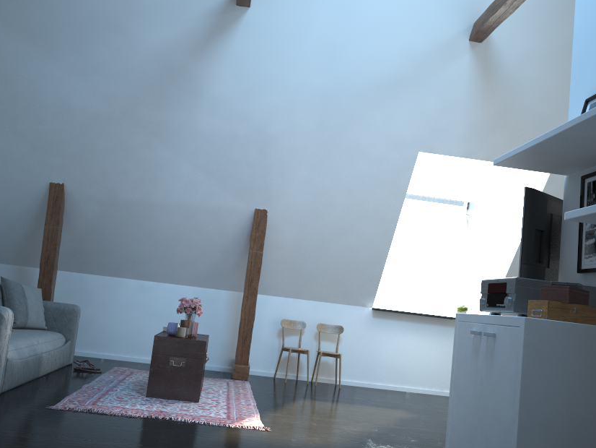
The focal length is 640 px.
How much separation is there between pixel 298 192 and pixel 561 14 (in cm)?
305

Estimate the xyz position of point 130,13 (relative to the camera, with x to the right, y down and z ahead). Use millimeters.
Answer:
(-1542, -1933, 5842)

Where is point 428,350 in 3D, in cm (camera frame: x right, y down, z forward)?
(160, 155, 787)

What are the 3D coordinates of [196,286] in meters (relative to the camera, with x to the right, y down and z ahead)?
(-1.21, 0.75, 7.63)

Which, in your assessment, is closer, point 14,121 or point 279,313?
point 14,121

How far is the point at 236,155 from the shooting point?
6669 mm

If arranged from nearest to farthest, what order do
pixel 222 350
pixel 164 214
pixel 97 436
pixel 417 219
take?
1. pixel 97 436
2. pixel 164 214
3. pixel 222 350
4. pixel 417 219

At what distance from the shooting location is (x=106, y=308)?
7.48 m

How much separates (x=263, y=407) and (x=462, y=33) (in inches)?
150

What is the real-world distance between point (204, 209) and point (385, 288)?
17833mm

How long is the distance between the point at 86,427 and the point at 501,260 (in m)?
5.50

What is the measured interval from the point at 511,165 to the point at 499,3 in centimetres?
218

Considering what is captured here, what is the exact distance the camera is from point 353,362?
7.75 meters

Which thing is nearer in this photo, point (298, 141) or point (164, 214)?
point (298, 141)

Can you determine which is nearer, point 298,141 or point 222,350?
point 298,141

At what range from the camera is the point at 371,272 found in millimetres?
7551

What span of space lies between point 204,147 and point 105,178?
1.15m

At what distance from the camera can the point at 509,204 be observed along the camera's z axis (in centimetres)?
776

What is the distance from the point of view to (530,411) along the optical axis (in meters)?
2.88

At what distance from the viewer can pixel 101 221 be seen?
23.3ft

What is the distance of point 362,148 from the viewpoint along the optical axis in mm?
6648

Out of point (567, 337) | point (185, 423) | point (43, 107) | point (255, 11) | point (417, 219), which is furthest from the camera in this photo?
point (417, 219)

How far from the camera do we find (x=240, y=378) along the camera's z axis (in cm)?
696
